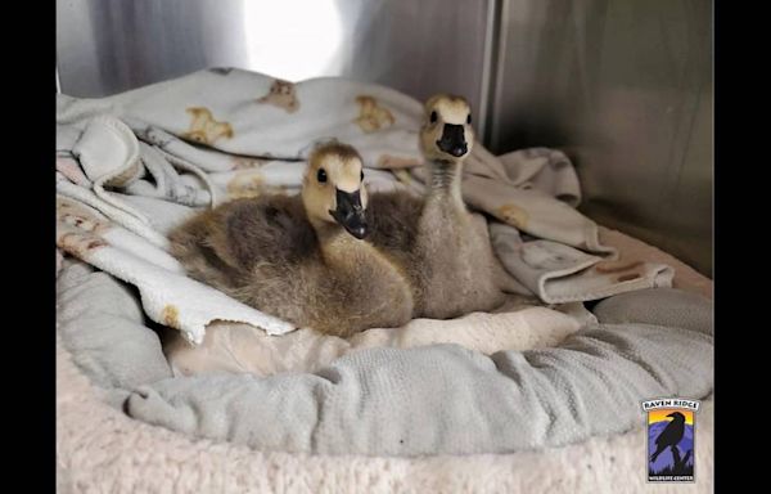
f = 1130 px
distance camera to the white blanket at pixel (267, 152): 106 centimetres
